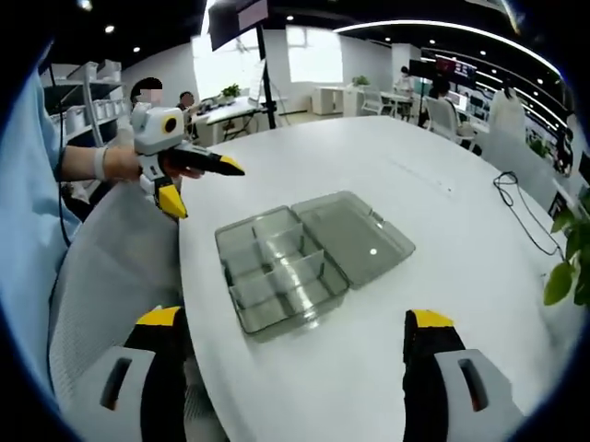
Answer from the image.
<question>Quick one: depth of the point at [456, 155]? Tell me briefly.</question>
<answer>56.8 centimeters.</answer>
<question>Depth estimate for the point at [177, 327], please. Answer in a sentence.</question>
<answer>The depth is 7.5 centimeters.</answer>
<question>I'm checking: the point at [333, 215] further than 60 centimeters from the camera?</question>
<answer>No.</answer>
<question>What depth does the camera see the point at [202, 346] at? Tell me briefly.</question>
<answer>Somewhere near 18.4 centimeters.</answer>
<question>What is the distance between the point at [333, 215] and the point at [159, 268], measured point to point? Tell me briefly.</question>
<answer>Around 30.6 centimeters, point to point.</answer>
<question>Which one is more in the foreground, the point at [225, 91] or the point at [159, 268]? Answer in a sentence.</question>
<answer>The point at [159, 268] is closest.</answer>
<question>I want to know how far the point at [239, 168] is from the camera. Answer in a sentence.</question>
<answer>The depth is 29.1 centimeters.</answer>
